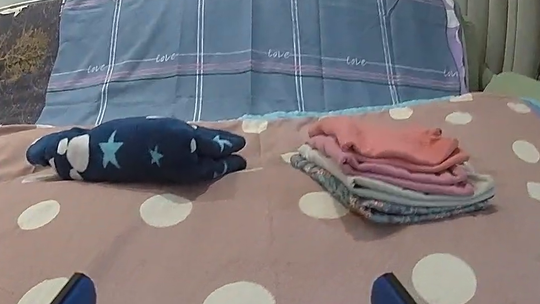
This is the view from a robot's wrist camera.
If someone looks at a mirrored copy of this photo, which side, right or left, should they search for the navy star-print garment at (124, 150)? Right.
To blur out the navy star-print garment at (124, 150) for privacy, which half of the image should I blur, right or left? Left.
